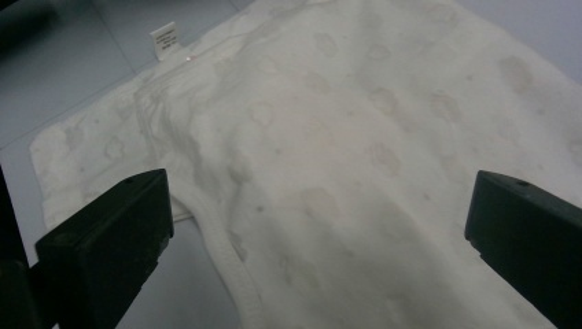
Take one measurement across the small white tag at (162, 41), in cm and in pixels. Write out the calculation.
Physical size ≈ 1.6 cm
Edges: (154, 44), (176, 38)
Size in the image = √((176 - 154)² + (44 - 38)²) = 23 px
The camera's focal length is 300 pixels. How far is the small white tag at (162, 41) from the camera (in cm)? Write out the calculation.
Depth = focal length · physical size / size in the image = 300 · 1.6 / 23 = 20.9 cm
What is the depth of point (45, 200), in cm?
18.3
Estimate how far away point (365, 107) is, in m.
0.180
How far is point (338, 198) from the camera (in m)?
0.157
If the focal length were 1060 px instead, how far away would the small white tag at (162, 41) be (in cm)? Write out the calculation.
Depth = focal length · physical size / size in the image = 1060 · 1.6 / 23 = 73.7 cm
